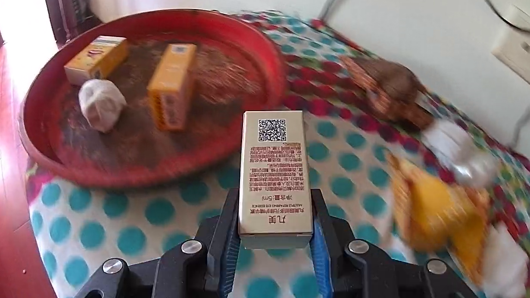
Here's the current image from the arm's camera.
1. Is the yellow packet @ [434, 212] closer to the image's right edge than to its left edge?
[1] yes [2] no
1
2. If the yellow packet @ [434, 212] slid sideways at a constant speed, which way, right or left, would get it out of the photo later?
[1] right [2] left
2
